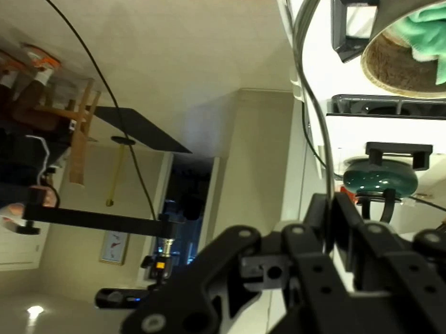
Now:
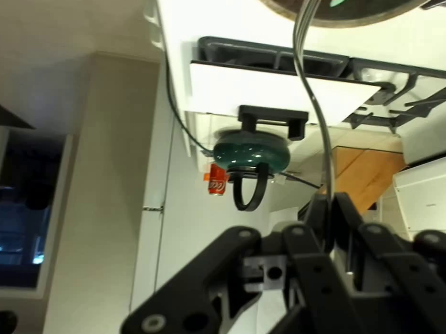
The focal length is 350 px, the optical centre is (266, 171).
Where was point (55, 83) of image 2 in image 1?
[208, 116]
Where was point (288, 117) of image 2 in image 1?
[412, 150]
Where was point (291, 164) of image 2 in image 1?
[420, 188]
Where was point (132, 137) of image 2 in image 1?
[269, 160]
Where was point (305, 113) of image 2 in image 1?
[430, 146]
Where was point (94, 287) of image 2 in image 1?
hidden
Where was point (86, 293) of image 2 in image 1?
hidden
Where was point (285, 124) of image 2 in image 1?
[409, 155]
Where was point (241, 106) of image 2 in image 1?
[368, 143]
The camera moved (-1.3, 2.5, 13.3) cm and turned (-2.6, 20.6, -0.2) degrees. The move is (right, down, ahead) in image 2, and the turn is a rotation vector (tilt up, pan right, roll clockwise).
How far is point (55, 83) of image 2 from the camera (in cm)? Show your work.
Match in image 1: (208, 116)
Lens distortion: small
With the camera's turn undone = (208, 116) rotated by (2.6, -20.6, 0.2) degrees = (63, 90)
Shift in x = 63 - 55 = 8 px, too small to triangulate
Depth ~ 292.9 cm
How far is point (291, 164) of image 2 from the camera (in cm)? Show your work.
Match in image 1: (420, 188)
Lens distortion: small
With the camera's turn undone = (420, 188) rotated by (2.6, -20.6, 0.2) degrees = (285, 171)
Shift in y = 171 - 164 = 7 px, too small to triangulate
Depth ~ 124.4 cm
